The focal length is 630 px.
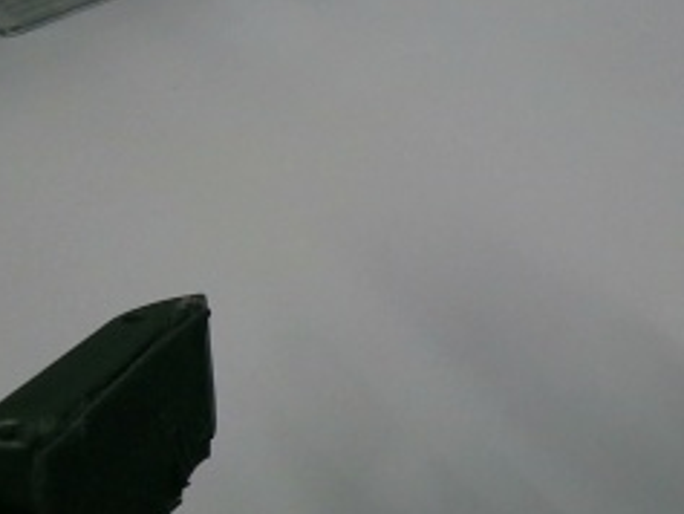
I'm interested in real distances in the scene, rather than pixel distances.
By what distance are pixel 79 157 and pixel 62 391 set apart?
203 millimetres

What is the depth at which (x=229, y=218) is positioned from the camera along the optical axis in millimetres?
216

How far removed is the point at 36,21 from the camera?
0.332 meters

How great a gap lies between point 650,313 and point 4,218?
8.41 inches

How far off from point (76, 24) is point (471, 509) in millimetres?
299

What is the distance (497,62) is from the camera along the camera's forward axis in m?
0.255

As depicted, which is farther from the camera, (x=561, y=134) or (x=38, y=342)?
(x=561, y=134)

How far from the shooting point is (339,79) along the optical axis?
0.861ft

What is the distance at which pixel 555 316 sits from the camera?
0.167 meters

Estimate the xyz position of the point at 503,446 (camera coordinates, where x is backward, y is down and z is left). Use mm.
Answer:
(-145, 45, -39)

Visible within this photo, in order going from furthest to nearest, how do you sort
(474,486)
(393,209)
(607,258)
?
(393,209)
(607,258)
(474,486)

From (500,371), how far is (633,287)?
4.8 centimetres

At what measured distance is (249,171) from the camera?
23.1 centimetres

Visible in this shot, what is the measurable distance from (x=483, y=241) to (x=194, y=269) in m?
0.089

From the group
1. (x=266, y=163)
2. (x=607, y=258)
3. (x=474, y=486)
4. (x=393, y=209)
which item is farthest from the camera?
(x=266, y=163)

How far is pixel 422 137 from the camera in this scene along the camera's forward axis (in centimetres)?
22.9

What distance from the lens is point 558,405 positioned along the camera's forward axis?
0.149 meters

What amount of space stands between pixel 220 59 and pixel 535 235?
0.169m

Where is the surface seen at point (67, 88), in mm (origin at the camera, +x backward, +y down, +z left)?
(-288, -72, 114)

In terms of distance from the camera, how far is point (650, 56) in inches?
9.55

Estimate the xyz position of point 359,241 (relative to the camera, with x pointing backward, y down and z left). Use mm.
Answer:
(-199, -5, -6)

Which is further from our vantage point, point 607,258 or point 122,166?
point 122,166
